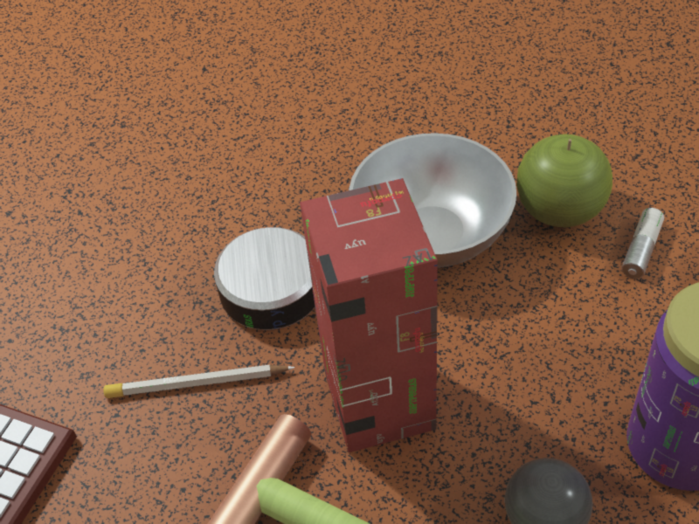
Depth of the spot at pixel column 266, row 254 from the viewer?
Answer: Approximately 0.797 metres
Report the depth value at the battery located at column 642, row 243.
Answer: Approximately 0.802 metres
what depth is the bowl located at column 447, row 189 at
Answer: Approximately 0.864 metres
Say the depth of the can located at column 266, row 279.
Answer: Approximately 0.781 metres
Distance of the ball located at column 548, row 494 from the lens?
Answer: Approximately 0.628 metres
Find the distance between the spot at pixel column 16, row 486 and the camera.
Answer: Approximately 0.699 metres
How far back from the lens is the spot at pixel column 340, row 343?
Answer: Approximately 0.614 metres
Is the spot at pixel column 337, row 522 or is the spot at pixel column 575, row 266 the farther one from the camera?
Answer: The spot at pixel column 575, row 266
